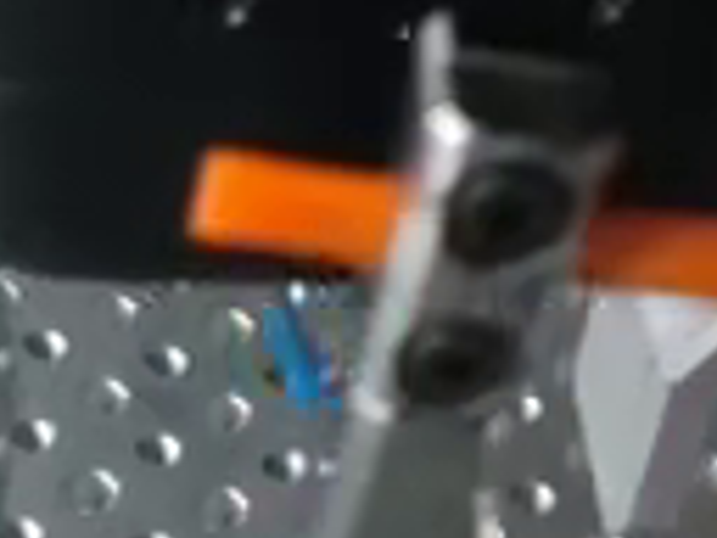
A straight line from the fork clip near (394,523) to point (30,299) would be 0.219 metres long.
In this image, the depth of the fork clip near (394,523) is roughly 0.067 metres.
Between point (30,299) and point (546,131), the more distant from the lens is point (30,299).
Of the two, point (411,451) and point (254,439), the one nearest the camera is point (411,451).
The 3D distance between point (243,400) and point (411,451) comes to 0.211 metres.
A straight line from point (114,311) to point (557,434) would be 0.076 metres long.
